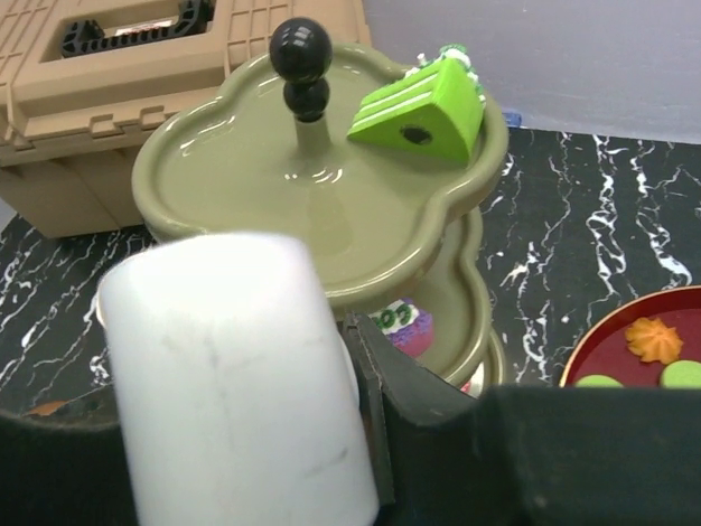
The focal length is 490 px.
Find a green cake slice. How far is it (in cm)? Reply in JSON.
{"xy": [417, 116], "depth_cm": 23.8}
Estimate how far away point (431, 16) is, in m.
0.561
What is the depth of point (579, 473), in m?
0.030
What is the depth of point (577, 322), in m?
0.447
